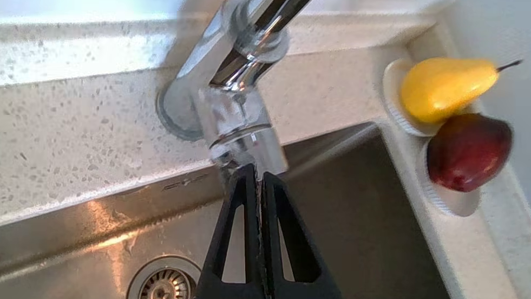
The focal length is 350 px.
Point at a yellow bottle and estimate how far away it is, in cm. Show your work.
Location: (445, 82)
Edges: (444, 58), (473, 100)
Apparent size = sqrt((473 - 444)**2 + (100 - 58)**2) = 51 px
Actual size ~ 6.3 cm
Depth = focal length * actual size / apparent size = 350 * 6.3 / 51 = 43.2 cm
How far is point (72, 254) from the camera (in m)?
0.428
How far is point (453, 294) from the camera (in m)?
0.431
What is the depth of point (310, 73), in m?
0.407
